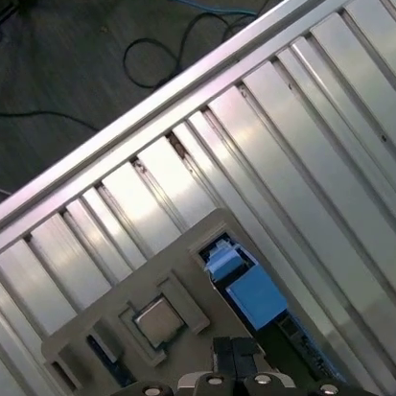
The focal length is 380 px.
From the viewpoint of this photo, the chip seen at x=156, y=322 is 32.5 cm away.
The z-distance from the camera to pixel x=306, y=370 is 18.9 cm.
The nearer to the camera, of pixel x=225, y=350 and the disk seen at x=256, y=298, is pixel x=225, y=350.
